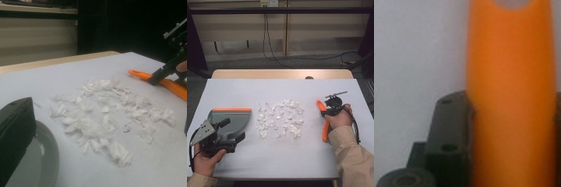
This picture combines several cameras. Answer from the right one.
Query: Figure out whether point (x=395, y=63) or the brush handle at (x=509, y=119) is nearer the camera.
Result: The brush handle at (x=509, y=119).
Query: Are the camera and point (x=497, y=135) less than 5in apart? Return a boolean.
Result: True
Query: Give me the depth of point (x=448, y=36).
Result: Around 121mm.
